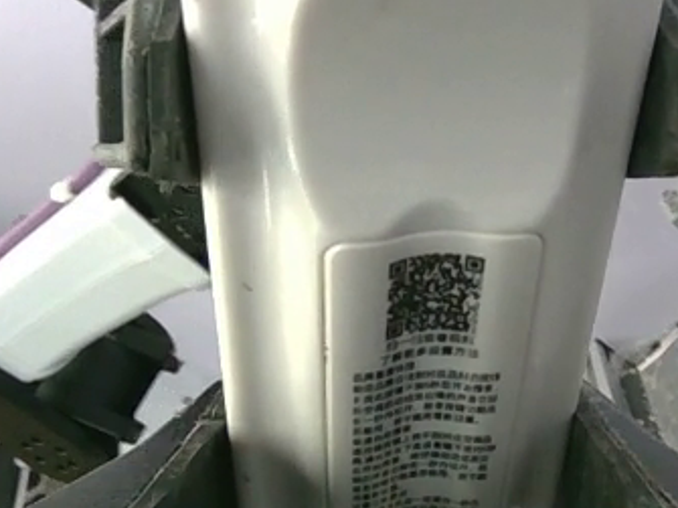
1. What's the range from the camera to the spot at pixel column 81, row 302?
around 0.393 m
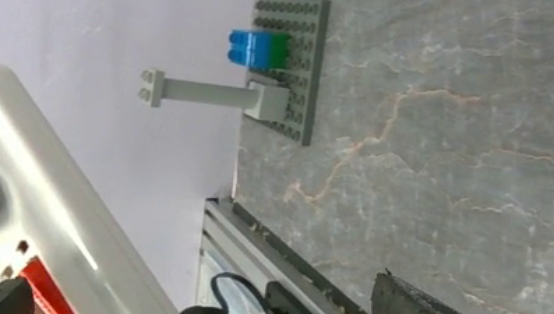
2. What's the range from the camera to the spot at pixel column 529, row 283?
around 0.350 m
